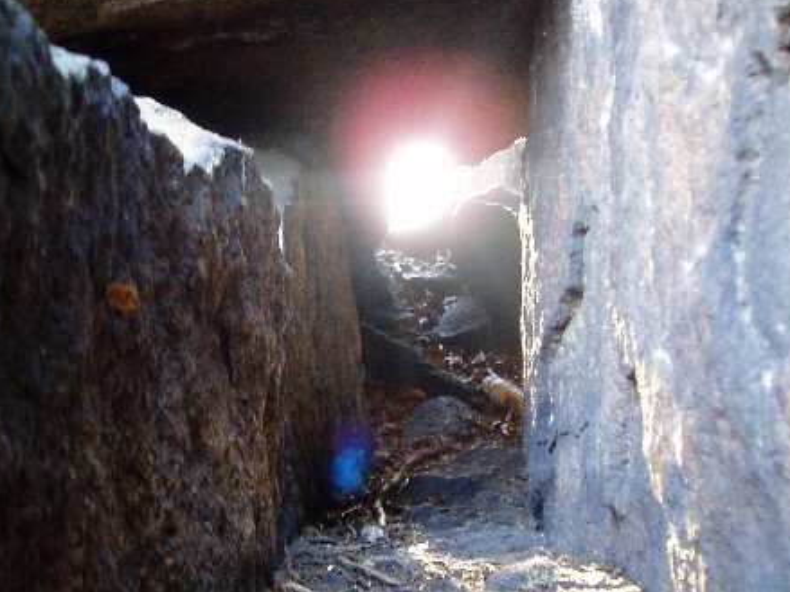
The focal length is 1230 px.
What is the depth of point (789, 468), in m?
1.029
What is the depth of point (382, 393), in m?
2.891
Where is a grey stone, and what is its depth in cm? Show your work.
Location: (492, 258)
Opposite edges: (481, 193), (506, 342)
Size in pixels = √((506 - 481)² + (342 - 193)²) = 151 px
Real size ≈ 41.6 cm
Distance = focal length · real size / size in pixels = 1230 · 41.6 / 151 = 338.9 cm
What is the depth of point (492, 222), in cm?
337.5
